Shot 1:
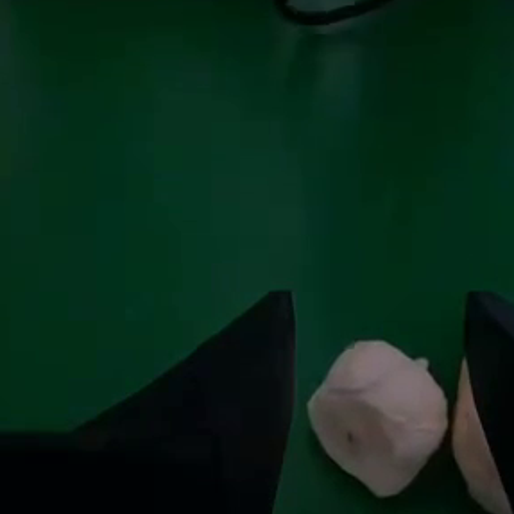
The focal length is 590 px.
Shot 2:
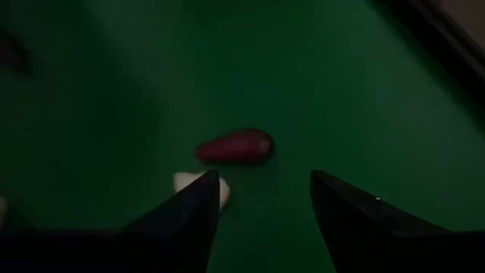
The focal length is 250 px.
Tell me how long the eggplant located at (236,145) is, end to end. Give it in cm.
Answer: 5.9 cm.
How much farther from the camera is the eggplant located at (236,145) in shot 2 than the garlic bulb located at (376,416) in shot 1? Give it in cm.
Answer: 3.5 cm.
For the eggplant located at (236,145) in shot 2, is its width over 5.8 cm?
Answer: No.
